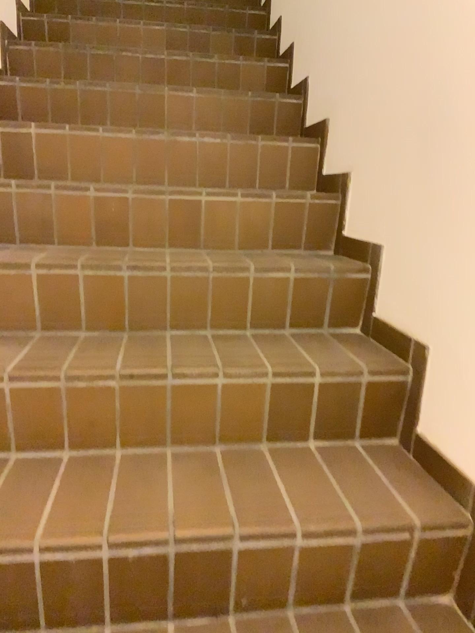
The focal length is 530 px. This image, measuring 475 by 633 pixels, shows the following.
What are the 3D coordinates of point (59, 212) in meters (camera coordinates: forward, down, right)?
(1.49, -0.27, -0.50)

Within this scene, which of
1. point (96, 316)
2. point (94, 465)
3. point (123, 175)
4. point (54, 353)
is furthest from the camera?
point (123, 175)

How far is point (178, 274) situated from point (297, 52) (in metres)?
1.38

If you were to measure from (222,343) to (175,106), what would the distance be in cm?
115

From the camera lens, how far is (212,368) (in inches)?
45.1

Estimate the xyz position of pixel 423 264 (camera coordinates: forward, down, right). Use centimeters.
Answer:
(113, -10, 40)

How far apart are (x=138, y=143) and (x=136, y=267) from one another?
2.35 feet

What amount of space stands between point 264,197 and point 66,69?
111 centimetres

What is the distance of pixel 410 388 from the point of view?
3.77ft

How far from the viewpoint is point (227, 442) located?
112 cm

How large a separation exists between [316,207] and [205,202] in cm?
34

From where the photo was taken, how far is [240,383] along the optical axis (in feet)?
3.64

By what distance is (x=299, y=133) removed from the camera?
1965 mm

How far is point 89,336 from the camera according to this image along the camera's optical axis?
1308 mm

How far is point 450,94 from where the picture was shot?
1031 millimetres

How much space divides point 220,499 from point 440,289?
59 centimetres

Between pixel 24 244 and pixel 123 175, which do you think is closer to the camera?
pixel 24 244

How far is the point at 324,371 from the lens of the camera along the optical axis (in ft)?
3.78

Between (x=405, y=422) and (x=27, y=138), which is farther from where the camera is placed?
(x=27, y=138)

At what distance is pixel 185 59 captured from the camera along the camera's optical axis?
7.63ft

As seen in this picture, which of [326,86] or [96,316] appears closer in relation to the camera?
[96,316]

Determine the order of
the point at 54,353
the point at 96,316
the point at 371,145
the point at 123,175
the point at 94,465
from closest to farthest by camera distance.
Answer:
the point at 94,465, the point at 54,353, the point at 96,316, the point at 371,145, the point at 123,175

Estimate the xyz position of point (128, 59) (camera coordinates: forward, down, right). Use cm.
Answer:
(225, -106, -46)
